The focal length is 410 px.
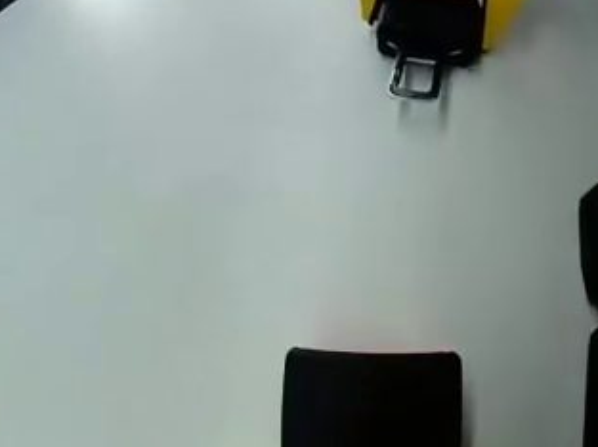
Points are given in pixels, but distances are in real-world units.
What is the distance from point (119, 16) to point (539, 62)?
0.310m

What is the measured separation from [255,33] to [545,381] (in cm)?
23.1

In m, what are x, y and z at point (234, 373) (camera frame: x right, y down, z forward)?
(-0.024, 0.053, 0.137)

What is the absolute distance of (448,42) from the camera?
0.172m

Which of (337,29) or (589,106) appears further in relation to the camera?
(337,29)

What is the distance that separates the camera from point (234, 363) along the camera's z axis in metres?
0.139

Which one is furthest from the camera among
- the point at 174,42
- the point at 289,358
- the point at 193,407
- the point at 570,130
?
the point at 174,42

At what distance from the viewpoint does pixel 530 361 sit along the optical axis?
117 mm

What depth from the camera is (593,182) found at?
0.466 feet

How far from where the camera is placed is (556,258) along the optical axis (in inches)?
5.16

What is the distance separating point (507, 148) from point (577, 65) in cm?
8.7

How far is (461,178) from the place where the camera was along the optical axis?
0.505 feet

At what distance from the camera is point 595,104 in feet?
0.529

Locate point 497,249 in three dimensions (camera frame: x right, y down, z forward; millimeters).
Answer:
(73, 8, 138)

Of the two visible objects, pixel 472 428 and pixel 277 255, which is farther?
pixel 277 255

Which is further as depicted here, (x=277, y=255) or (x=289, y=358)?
(x=277, y=255)

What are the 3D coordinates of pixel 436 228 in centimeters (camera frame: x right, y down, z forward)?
(5.1, 0.1, 14.6)

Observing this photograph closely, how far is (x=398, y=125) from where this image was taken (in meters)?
0.171

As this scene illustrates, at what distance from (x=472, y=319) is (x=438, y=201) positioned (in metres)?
0.048

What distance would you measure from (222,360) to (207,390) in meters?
0.013

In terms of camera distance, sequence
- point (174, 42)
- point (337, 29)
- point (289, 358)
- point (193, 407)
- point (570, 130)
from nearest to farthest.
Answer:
point (289, 358) → point (193, 407) → point (570, 130) → point (337, 29) → point (174, 42)

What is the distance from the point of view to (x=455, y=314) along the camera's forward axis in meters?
0.130

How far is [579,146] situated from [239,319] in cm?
16.6
